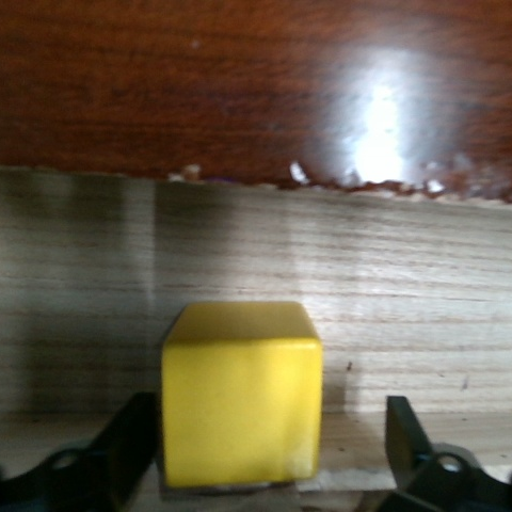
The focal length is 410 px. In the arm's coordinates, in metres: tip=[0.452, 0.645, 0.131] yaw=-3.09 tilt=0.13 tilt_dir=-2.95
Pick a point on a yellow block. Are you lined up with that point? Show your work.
Yellow block: pixel (241, 394)
Spot straight below the gripper: (275, 407)
Error right in the image ≈ -0.012 m
Error up in the image ≈ 0.023 m
Image right, in the arm's axes = (cos(yaw), sin(yaw)) = (cos(-3.09), sin(-3.09)) = (-0.999, -0.052)
Image up, in the arm's axes = (-sin(yaw), cos(yaw)) = (0.052, -0.999)
Move = error right × image right + error up × image up = -0.012 × (-0.999, -0.052) + 0.023 × (0.052, -0.999) = (0.013, -0.022) m
Goal = tip + move = (0.452, 0.645) + (0.013, -0.022) = (0.465, 0.623) m
Distance to move = √(0.013² + (-0.022)²) = 0.026 m
Lined up (within 0.02 m)? 0.026 ≥ 0.02, so no
